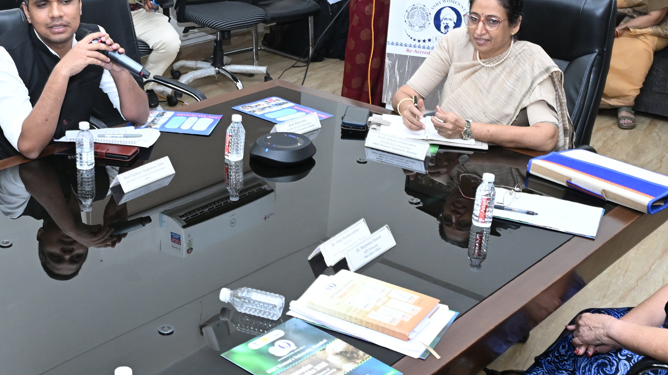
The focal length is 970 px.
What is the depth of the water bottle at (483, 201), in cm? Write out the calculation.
Opposite edges: (488, 173), (481, 228)
Actual size ≈ 14.3 cm
Size in pixels = √((488 - 481)² + (228 - 173)²) = 55 px
Depth = focal length · actual size / size in pixels = 970 · 14.3 / 55 = 252.2 cm
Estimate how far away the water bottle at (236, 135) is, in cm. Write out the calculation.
Opposite edges: (236, 113), (233, 164)
Actual size ≈ 15.4 cm
Size in pixels = √((236 - 233)² + (164 - 113)²) = 51 px
Depth = focal length · actual size / size in pixels = 970 · 15.4 / 51 = 292.9 cm
